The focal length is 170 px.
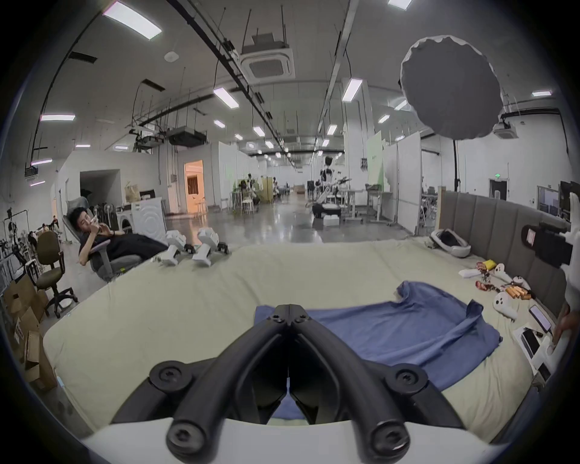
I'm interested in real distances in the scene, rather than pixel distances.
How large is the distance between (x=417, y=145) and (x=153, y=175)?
27.986 feet

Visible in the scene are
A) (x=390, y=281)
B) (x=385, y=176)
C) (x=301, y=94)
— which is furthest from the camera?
(x=301, y=94)

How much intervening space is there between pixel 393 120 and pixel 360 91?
2.018 metres

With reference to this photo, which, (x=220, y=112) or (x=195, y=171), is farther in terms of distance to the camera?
(x=195, y=171)

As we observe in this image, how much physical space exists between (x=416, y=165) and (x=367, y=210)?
7.559 feet

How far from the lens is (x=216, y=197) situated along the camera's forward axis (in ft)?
21.675

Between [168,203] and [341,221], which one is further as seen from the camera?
[168,203]

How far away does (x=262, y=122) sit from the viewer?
6439 millimetres

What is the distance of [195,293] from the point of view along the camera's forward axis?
0.534 m

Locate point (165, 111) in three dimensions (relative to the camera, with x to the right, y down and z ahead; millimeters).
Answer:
(-4019, -3926, 3621)

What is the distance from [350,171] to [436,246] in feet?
17.456

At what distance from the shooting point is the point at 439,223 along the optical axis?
95.5cm

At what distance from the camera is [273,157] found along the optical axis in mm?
6924

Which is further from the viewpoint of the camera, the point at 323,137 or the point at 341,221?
the point at 323,137

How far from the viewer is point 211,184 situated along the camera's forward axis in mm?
6493

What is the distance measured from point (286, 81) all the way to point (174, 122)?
4.661 metres

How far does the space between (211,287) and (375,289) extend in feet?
1.941

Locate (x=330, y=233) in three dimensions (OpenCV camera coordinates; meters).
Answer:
(0.729, 0.003, 3.048)

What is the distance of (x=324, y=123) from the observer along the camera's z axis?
6.387 metres

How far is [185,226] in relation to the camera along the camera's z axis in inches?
175.47

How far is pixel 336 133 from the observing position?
651.2cm

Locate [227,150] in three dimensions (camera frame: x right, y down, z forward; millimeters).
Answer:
(-2722, -3580, 6601)

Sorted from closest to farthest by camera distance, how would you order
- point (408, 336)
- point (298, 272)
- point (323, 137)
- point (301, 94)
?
1. point (408, 336)
2. point (298, 272)
3. point (301, 94)
4. point (323, 137)
